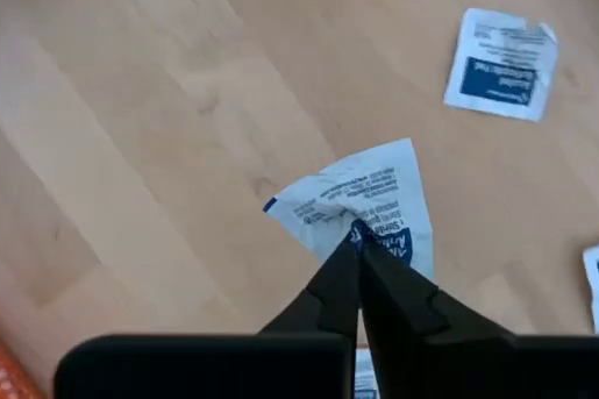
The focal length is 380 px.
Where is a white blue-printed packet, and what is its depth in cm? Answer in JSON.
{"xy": [499, 84], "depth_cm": 18.9}
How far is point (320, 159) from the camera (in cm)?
19.7
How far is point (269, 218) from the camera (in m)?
0.200
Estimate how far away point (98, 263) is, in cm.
20.7
